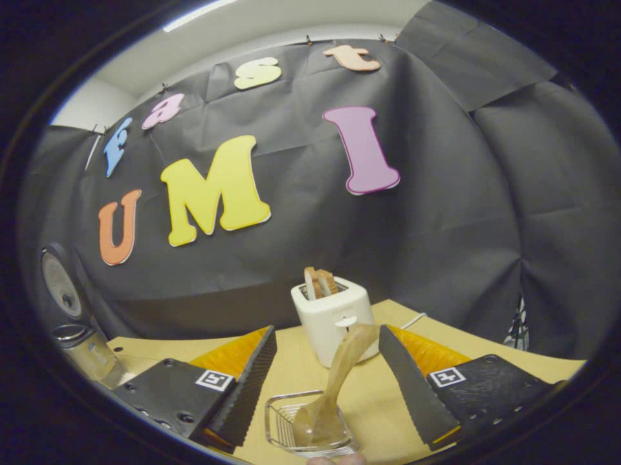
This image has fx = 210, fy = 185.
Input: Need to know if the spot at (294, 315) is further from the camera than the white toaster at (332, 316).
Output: yes
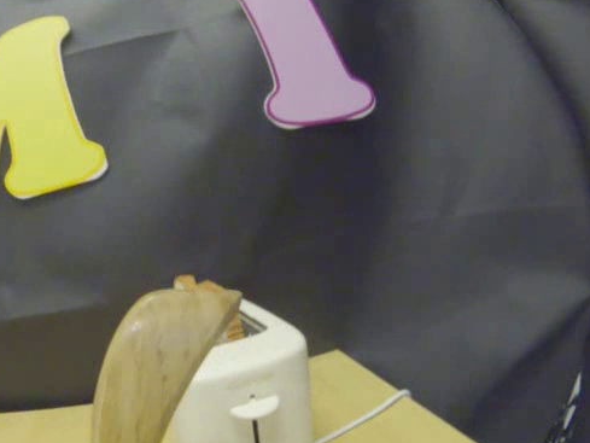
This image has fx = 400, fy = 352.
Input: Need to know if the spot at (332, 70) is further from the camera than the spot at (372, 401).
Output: yes
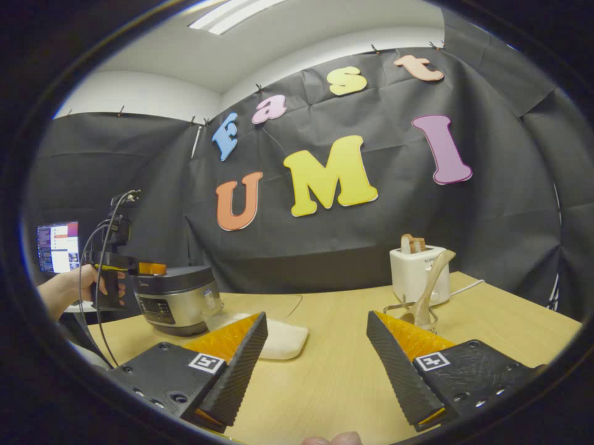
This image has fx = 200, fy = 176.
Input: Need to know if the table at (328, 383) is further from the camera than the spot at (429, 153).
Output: no
